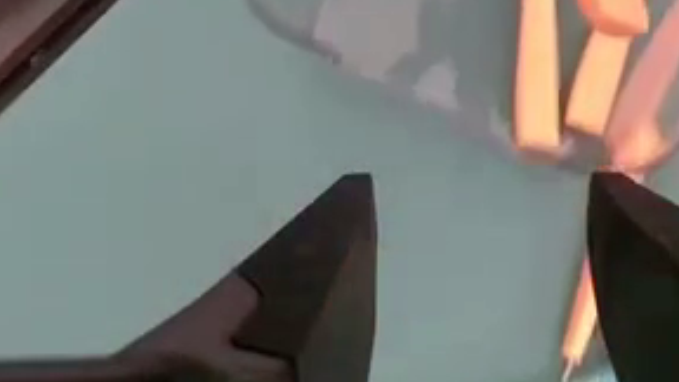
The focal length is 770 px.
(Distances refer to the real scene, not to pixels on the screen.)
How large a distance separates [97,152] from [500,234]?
195 millimetres

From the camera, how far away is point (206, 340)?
6.7 centimetres

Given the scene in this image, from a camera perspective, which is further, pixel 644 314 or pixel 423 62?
pixel 423 62

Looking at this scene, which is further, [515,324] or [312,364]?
[515,324]

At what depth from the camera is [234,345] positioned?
66 millimetres

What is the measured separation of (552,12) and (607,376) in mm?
172

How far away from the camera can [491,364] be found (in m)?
0.354

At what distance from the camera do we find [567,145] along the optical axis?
0.357 meters

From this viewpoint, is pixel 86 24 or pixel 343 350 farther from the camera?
pixel 86 24

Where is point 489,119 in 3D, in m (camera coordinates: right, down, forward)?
(0.072, -0.035, 0.363)

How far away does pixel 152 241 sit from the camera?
0.370 m

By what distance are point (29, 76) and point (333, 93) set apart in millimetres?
150

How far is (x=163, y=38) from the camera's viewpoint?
37.7 cm

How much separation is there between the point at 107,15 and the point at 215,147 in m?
0.087

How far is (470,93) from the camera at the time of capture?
1.197 feet

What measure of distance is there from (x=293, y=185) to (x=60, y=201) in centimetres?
11.0

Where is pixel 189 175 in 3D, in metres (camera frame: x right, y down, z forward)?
(-0.070, -0.008, 0.372)

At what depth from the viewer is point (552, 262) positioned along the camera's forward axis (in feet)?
1.167

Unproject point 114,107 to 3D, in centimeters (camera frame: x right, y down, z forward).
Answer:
(-10.7, -4.1, 37.7)

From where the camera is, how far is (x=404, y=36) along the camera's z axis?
1.212 feet

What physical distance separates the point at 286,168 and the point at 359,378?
10.95 inches
